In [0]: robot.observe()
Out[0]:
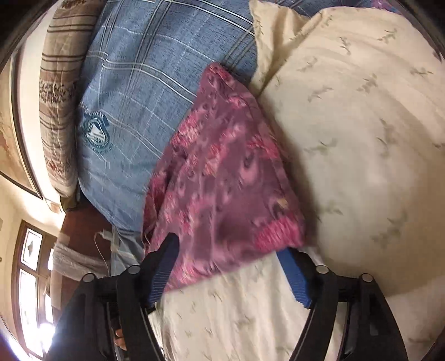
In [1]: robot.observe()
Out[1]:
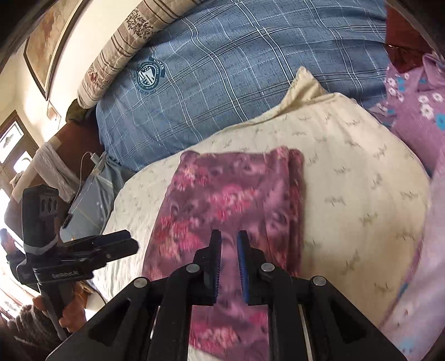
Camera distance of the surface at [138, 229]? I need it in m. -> About 0.354 m.
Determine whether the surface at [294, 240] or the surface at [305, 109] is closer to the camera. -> The surface at [294, 240], it seems.
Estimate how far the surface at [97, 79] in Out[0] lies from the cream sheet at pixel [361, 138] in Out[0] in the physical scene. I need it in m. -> My estimate is 0.434 m.
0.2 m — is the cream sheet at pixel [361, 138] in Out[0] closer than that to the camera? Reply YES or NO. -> YES
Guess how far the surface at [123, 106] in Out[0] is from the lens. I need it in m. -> I'd say 0.299 m.
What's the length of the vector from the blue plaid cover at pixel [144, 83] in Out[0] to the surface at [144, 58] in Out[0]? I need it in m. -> 0.054 m or so.
